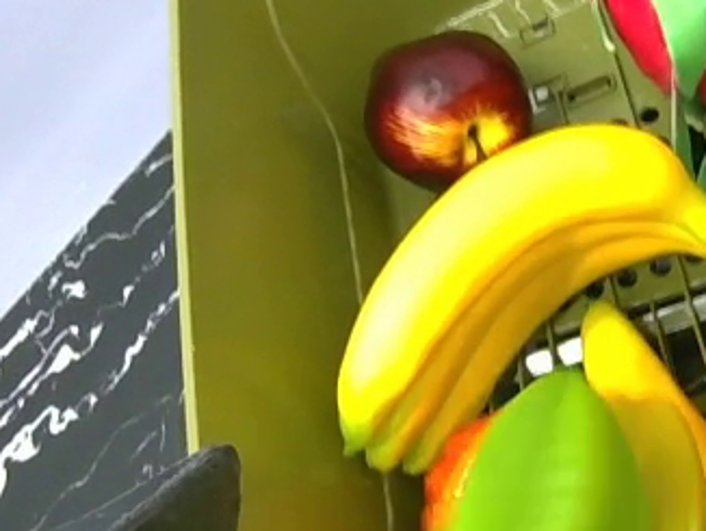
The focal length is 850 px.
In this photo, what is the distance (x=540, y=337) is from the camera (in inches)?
14.68

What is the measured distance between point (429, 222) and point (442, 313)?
3.2 cm

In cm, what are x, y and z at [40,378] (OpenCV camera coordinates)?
(-20.3, 7.5, 58.7)

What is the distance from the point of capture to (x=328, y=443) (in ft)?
1.07

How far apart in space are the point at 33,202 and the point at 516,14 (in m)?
0.37

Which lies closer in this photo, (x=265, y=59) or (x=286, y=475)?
(x=286, y=475)

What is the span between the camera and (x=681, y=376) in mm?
340

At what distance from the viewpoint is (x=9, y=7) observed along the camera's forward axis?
1.856ft

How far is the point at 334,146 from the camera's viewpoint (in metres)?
0.43

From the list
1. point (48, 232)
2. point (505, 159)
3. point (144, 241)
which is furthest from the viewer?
point (48, 232)

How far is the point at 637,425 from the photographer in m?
0.26

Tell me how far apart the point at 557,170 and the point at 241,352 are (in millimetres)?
127

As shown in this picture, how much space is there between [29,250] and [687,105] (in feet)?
1.56

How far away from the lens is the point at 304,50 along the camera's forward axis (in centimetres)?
42.8

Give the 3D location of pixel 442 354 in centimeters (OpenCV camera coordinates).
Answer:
(3.3, 3.3, 30.9)

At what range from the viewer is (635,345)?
309 mm

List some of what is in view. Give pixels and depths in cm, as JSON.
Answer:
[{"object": "dark red apple", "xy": [445, 105], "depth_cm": 37.4}, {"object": "banana", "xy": [520, 261], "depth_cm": 30.1}]

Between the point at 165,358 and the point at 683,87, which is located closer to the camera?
the point at 683,87
